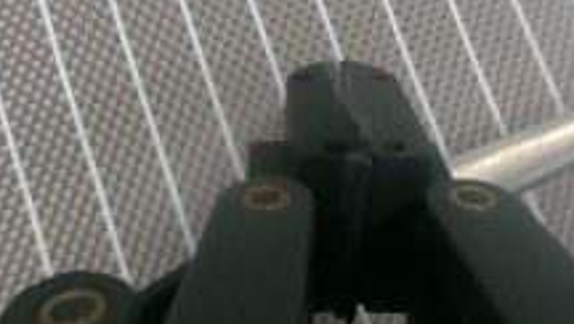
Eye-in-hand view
Distance from camera to point (3, 208) minus distance to point (482, 213): what is it? Give it in inches.
1.1
Distance from camera to point (208, 9) minus distance to point (516, 264): what is it? Give it in inches.
1.7
Distance from camera to point (229, 176) minus distance to point (381, 176): what is it? Give it in inches.
1.0
What's the as-the-crow-flies distance from point (516, 264) to point (482, 213)? Give it in inches.
0.4
What's the z-distance of point (524, 150) from the camera? Give it in inches.
4.3
Give me the direct distance from point (208, 9) to point (3, 208). Give it in inches.
2.0
